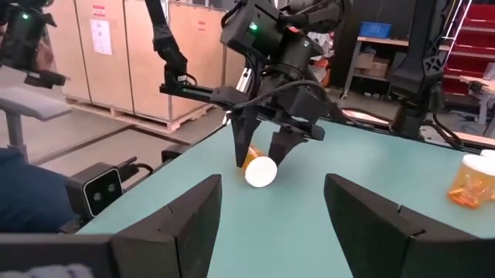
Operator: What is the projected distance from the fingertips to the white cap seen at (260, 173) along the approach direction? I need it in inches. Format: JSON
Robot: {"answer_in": 8.2}
